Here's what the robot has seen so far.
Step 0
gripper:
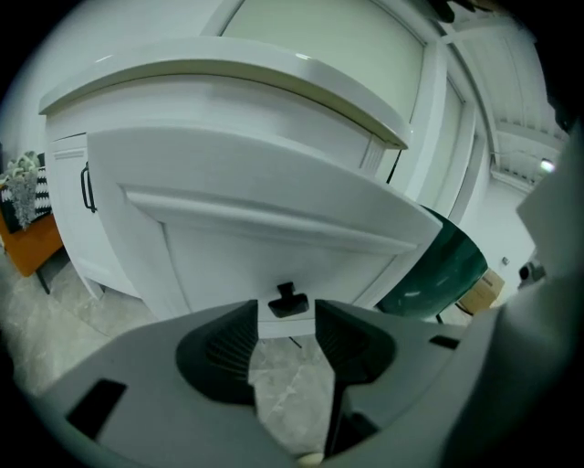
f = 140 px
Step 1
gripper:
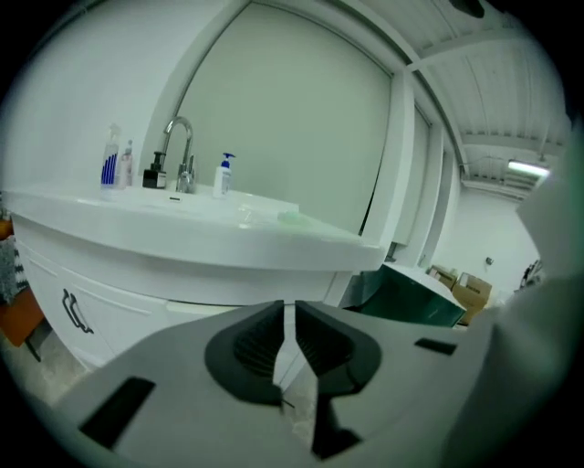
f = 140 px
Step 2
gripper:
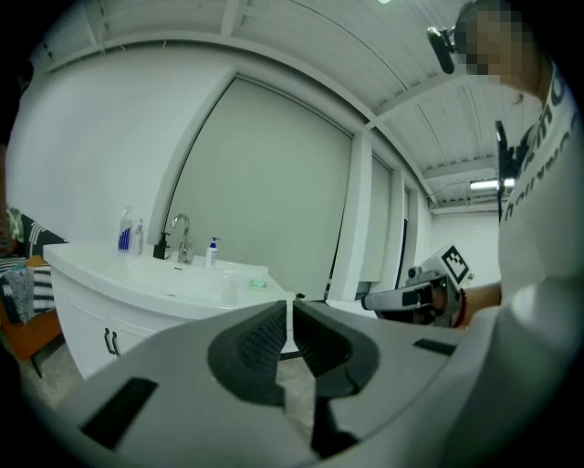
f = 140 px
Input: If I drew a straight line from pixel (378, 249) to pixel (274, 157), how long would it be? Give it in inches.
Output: Roughly 65.7 inches.
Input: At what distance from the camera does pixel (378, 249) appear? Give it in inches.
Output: Estimated at 65.4 inches.
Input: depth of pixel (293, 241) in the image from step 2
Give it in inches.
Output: Its depth is about 45.5 inches.
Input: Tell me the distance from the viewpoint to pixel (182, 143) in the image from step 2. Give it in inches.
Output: Somewhere near 25.8 inches.
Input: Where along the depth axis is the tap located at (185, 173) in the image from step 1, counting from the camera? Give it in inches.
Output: The tap located at (185, 173) in the image from step 1 sits about 15.8 inches away.
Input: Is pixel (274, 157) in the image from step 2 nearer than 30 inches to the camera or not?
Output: Nope
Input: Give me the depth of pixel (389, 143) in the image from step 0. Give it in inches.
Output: Somewhere near 8.9 inches.
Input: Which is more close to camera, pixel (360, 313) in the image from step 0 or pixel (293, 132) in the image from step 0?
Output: Going with pixel (360, 313) in the image from step 0.
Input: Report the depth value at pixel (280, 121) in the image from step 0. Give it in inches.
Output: Its depth is about 7.2 inches.
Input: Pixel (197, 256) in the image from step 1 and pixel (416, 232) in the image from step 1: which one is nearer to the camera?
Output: pixel (197, 256) in the image from step 1
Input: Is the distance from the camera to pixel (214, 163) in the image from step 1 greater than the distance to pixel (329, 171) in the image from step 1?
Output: Nope
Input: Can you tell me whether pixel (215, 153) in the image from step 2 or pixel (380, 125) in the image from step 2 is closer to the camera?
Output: pixel (215, 153) in the image from step 2
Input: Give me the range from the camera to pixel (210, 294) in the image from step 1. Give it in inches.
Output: Close to 6.9 inches.
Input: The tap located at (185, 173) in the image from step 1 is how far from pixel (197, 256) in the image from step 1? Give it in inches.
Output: Estimated: 18.5 inches.
